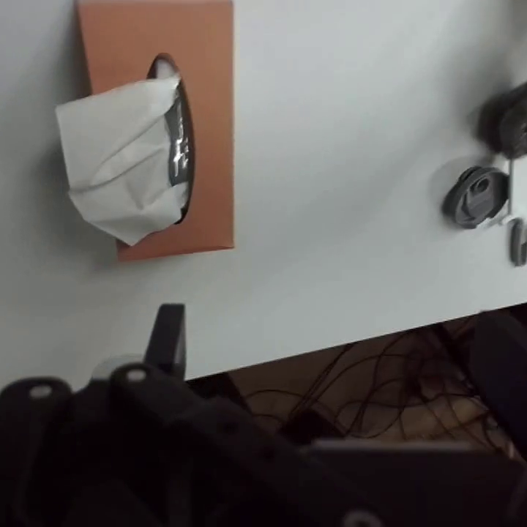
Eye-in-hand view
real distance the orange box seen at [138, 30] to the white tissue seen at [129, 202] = 5 in
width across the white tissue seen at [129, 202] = 3 in
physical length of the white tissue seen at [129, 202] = 5 in
